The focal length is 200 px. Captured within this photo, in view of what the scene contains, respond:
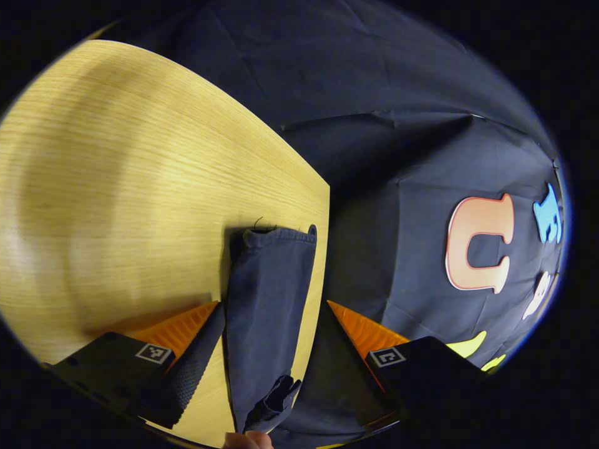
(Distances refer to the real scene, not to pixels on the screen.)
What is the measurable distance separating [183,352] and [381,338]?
0.100 metres

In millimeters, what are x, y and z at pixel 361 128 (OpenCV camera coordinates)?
(173, -292, 463)

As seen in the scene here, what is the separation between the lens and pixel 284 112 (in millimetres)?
461

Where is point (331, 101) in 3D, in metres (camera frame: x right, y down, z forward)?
(0.091, -0.362, 0.427)

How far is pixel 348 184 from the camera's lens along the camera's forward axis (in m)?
0.495

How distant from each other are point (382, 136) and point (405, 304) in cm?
49.2

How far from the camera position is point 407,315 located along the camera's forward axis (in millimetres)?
408

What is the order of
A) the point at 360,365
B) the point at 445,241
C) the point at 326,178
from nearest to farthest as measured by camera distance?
the point at 360,365 < the point at 445,241 < the point at 326,178

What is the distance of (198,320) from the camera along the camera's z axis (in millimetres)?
98

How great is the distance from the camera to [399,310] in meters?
0.417

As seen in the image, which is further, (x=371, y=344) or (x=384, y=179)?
(x=384, y=179)

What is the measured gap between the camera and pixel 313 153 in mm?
523

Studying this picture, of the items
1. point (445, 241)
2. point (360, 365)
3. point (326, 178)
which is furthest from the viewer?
point (326, 178)

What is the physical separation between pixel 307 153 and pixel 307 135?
58mm

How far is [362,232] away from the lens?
46.0cm

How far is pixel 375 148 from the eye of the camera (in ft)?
1.550

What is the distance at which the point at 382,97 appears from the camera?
388 mm

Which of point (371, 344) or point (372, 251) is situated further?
point (372, 251)

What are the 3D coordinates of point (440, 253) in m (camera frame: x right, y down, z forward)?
(0.345, 0.075, 0.392)

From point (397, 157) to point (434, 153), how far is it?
4.28 inches

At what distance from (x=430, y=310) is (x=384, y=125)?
1.825 ft

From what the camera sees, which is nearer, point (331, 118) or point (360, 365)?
point (360, 365)

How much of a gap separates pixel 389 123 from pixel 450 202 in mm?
274
